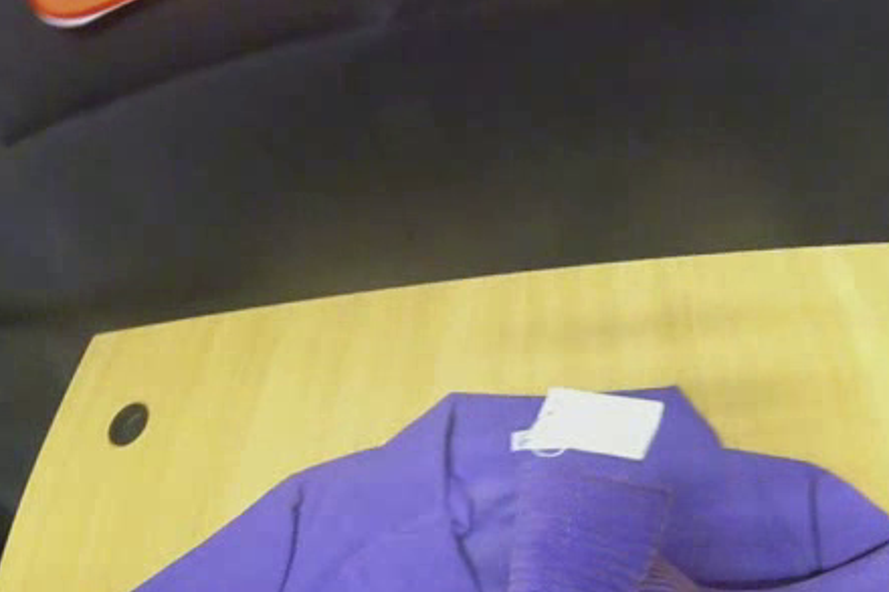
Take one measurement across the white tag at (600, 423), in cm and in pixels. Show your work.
Real span ~ 9.2 cm
Opposite edges: (533, 419), (658, 428)
Span in pixels = sqrt((658 - 533)**2 + (428 - 419)**2) = 125 px
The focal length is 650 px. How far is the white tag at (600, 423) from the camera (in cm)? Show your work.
Depth = focal length * real span / span in pixels = 650 * 9.2 / 125 = 47.8 cm
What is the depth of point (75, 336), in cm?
65.1
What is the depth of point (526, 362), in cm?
53.0
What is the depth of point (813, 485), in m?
0.399
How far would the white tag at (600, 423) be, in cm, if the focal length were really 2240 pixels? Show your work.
Depth = focal length * real span / span in pixels = 2240 * 9.2 / 125 = 164.9 cm
